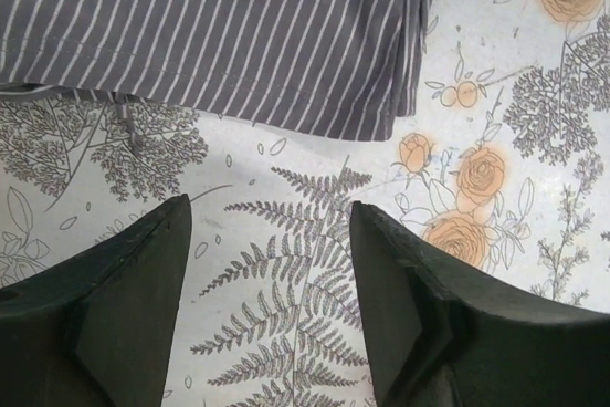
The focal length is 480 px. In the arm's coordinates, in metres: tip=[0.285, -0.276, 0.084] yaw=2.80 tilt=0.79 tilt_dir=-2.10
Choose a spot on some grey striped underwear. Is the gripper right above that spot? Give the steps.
Grey striped underwear: pixel (228, 0)
Where the gripper would land: (244, 180)
Offset right in the picture ≈ -0.007 m
Offset up in the picture ≈ 0.079 m
Picture right, in the arm's axes = (cos(yaw), sin(yaw)) = (cos(2.80), sin(2.80)) = (-0.942, 0.335)
Picture up, in the arm's axes = (-sin(yaw), cos(yaw)) = (-0.335, -0.942)
Move = offset right * picture right + offset up * picture up = -0.007 * (-0.942, 0.335) + 0.079 * (-0.335, -0.942) = (-0.020, -0.077) m
Target = tip + move = (0.285, -0.276) + (-0.020, -0.077) = (0.265, -0.353) m
Distance to move = sqrt((-0.020)^2 + (-0.077)^2) = 0.080 m
Lined up (within 0.02 m)? 0.080 >= 0.02, so no
